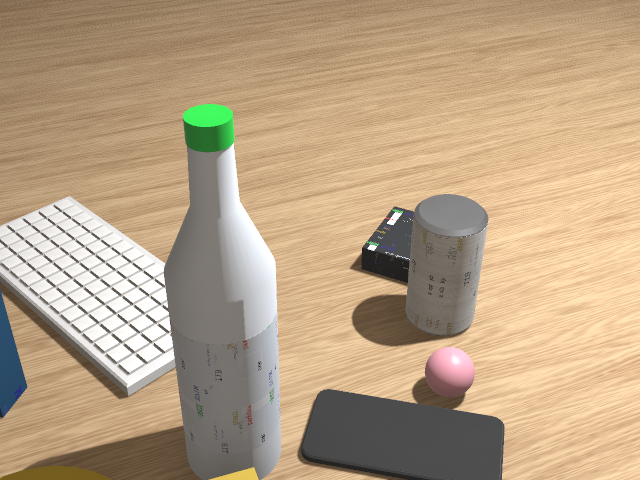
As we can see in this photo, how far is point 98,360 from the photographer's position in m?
0.739

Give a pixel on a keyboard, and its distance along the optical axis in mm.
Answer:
(91, 290), 812 mm

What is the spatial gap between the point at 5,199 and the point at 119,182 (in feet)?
0.433

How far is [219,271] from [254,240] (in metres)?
0.032

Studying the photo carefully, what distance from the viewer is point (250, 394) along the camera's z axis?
591mm

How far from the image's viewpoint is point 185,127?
0.496 meters

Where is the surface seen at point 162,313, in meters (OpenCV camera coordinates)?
(-0.149, 0.069, 0.785)

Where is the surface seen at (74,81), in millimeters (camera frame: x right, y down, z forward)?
(-366, -236, 1240)

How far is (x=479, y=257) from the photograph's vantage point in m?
0.745

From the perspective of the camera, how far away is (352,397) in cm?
71.1

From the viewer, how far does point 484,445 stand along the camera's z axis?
66.9cm

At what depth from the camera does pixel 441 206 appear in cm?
74.7

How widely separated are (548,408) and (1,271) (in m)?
0.546

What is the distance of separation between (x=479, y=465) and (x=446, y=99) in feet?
2.192

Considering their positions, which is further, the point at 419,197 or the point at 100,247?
the point at 419,197

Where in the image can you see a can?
[445,263]

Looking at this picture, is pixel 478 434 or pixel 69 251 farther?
pixel 69 251

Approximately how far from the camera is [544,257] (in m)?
0.890

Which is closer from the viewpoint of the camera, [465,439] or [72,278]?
[465,439]
